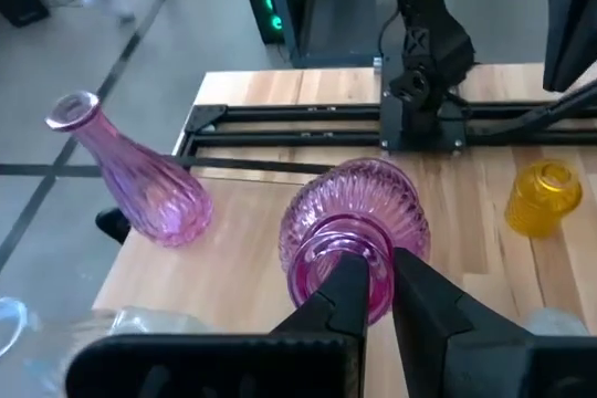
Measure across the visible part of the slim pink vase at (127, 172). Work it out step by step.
True size ≈ 14.4 cm
Opposite edges: (53, 110), (200, 233)
Size in the image = sqrt((200 - 53)^2 + (233 - 110)^2) = 192 px
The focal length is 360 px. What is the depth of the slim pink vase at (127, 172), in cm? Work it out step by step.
Distance from the camera = focal length * true size / size in the image = 360 * 14.4 / 192 = 27.0 cm
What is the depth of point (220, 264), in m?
0.317
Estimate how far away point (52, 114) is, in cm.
22.3
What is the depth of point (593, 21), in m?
0.202
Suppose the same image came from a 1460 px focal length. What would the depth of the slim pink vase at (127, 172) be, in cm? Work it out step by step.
Distance from the camera = focal length * true size / size in the image = 1460 * 14.4 / 192 = 109.5 cm
